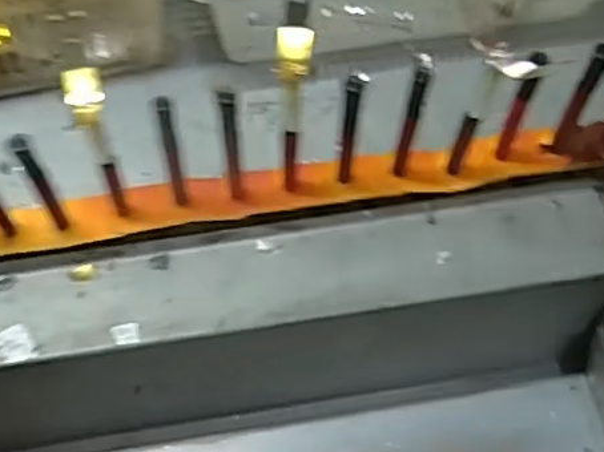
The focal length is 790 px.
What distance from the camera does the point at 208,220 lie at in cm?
73.8

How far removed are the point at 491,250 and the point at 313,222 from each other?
16.8 centimetres

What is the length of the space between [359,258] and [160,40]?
324 mm

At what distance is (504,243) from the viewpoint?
74.4cm

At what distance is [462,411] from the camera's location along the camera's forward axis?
2.778 feet

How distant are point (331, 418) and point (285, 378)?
65mm

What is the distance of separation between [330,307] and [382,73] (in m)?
0.29

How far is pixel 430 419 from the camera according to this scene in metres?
0.84

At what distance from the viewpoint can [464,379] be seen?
85.5cm

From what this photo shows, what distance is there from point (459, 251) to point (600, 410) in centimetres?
25.8

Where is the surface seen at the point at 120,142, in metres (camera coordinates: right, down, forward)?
(-0.200, -0.092, 0.856)

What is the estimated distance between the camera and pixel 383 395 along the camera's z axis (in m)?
0.84

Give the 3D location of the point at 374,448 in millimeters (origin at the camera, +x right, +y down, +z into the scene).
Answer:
(74, 228, 827)

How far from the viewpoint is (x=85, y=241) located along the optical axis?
28.55 inches

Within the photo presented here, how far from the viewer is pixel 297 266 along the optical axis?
72.6 cm

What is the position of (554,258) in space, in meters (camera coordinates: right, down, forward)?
(0.235, 0.029, 0.744)

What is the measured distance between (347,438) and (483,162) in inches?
12.51

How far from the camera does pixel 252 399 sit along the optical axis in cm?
84.6
